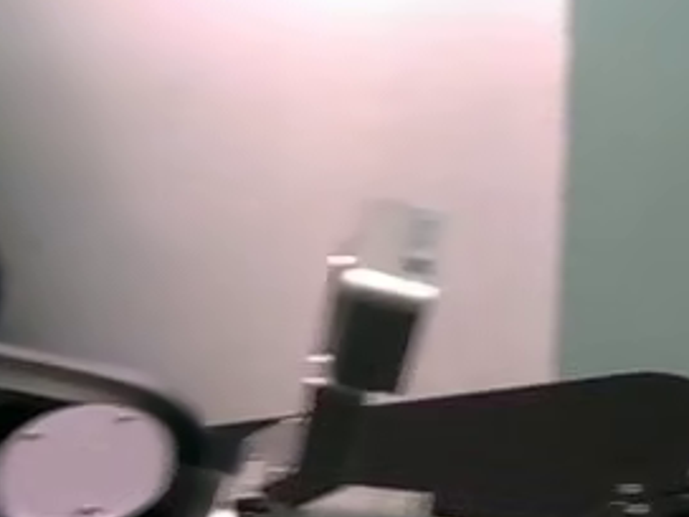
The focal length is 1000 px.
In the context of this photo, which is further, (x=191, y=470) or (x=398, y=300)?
(x=191, y=470)

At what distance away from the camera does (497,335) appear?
3.751 feet

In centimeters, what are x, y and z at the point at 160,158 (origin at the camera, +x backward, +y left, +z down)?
(-103.4, 17.5, -9.7)

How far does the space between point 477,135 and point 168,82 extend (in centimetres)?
31.4

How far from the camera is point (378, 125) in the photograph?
1.052 m

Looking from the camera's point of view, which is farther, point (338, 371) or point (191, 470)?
point (191, 470)

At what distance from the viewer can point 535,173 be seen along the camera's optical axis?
1.092 m

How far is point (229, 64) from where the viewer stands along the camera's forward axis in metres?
1.016

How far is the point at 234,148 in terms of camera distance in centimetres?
104.0

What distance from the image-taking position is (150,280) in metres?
1.070

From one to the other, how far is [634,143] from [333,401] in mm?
712

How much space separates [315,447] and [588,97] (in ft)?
2.571

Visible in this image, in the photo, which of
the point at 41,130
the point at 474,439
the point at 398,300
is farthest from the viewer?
the point at 41,130

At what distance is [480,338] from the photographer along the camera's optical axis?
114.1cm

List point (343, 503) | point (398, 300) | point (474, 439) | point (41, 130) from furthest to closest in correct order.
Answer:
point (41, 130) → point (474, 439) → point (343, 503) → point (398, 300)

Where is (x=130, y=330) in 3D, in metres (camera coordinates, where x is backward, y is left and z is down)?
(-1.082, 0.216, 0.076)

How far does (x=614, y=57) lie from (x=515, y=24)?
0.131 metres

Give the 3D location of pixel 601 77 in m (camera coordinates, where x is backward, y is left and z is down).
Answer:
(-0.984, -0.257, -0.182)

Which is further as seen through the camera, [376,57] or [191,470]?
[376,57]

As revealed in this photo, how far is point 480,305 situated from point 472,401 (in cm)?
34.1

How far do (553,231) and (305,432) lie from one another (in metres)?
0.850

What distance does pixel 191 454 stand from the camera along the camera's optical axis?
1.293ft

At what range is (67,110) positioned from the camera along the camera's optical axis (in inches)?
39.82
